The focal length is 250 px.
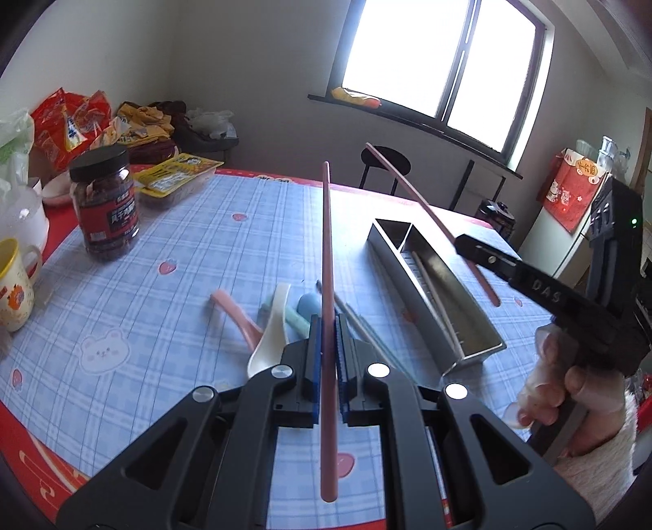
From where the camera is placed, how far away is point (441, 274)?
0.37 metres

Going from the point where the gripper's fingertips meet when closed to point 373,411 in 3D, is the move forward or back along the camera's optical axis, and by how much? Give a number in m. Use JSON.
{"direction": "back", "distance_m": 0.063}

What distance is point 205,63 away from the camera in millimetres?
843

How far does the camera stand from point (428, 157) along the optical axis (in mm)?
1290

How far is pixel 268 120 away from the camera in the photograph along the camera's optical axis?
3.570 feet

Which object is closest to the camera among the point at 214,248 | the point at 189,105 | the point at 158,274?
the point at 158,274

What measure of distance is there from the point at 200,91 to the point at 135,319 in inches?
48.70

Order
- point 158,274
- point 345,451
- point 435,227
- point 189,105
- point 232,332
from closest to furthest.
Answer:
1. point 345,451
2. point 232,332
3. point 158,274
4. point 435,227
5. point 189,105

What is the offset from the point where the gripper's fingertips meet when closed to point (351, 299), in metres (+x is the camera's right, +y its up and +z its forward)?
(0.033, -0.013, 0.184)

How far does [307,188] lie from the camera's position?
1.832 feet

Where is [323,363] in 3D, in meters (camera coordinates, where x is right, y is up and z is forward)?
(-0.001, -0.043, 0.100)

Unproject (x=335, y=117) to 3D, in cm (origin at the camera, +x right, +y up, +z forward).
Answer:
(4.6, 72.2, 111.6)

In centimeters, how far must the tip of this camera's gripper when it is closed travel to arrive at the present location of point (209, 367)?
14.2

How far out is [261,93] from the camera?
99.7cm

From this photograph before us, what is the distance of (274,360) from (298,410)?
0.479 ft

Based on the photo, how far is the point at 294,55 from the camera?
0.90m

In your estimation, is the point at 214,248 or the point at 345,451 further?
the point at 214,248

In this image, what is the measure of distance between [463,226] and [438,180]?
2.992 ft

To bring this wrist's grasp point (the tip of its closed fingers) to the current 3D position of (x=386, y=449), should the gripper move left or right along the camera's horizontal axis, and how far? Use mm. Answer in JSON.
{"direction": "right", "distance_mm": 16}

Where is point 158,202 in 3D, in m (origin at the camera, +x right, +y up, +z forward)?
(-0.289, 0.102, 0.355)

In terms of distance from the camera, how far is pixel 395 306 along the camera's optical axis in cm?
32.1

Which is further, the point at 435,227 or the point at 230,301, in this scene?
the point at 435,227

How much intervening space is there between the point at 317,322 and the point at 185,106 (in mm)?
1284

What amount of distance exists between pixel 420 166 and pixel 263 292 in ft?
4.42

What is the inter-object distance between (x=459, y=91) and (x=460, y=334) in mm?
1571

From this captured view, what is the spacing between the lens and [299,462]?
15.2 centimetres

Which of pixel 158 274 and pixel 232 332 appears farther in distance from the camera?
pixel 158 274
